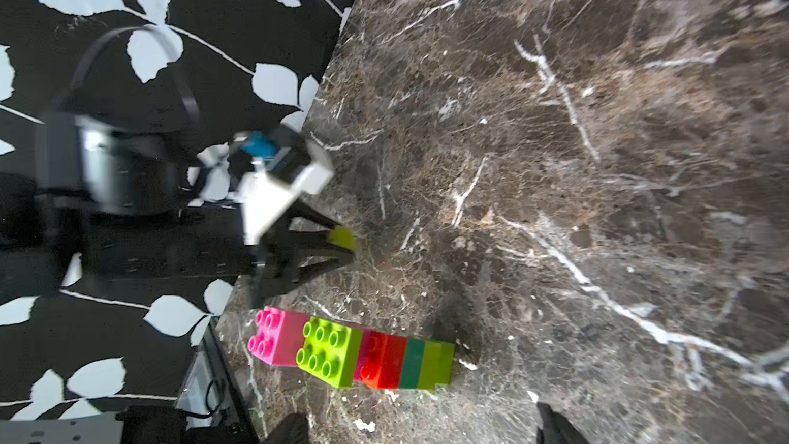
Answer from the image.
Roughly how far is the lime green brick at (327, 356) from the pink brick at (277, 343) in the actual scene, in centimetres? 3.6 cm.
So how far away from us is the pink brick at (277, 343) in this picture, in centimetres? 21.7 cm.
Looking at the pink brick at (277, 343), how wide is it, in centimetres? 3.4 cm.
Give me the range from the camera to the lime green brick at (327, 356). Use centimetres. 20.8 cm.
